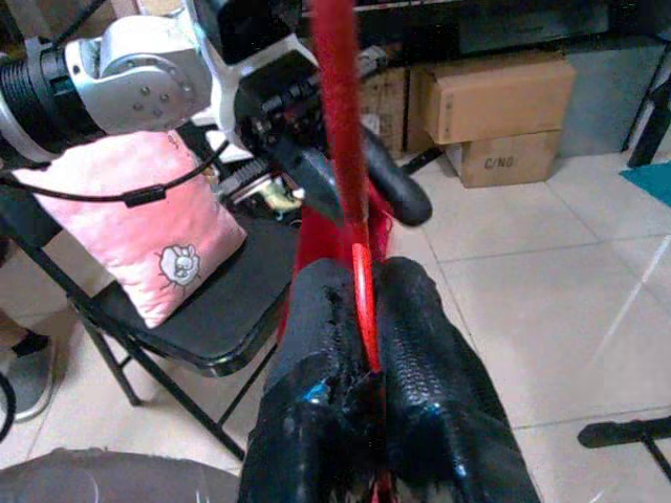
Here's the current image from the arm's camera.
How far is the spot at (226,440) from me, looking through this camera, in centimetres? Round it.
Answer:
89 centimetres
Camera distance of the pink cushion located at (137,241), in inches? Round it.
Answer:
29 inches
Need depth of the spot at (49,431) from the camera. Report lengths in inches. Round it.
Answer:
41 inches
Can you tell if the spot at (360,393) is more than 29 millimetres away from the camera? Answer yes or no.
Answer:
Yes
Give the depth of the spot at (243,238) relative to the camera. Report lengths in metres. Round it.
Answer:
0.92 metres
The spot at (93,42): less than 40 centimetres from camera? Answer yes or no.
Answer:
Yes
